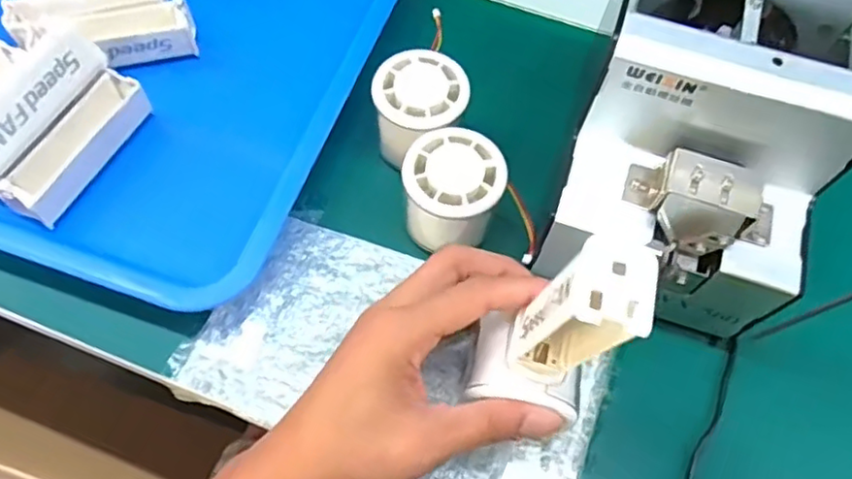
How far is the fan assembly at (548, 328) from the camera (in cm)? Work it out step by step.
Opposite edges: (633, 241), (495, 398)
Real span: about 9.0 cm
Span in pixels = sqrt((633 - 495)^2 + (398 - 241)^2) = 209 px
Focal length: about 630 px
Depth = focal length * real span / span in pixels = 630 * 9.0 / 209 = 27.1 cm
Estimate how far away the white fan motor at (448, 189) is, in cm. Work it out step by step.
Opposite edges: (454, 126), (454, 243)
Real span: about 6.9 cm
Span in pixels = 243 - 126 = 117 px
Depth = focal length * real span / span in pixels = 630 * 6.9 / 117 = 37.2 cm
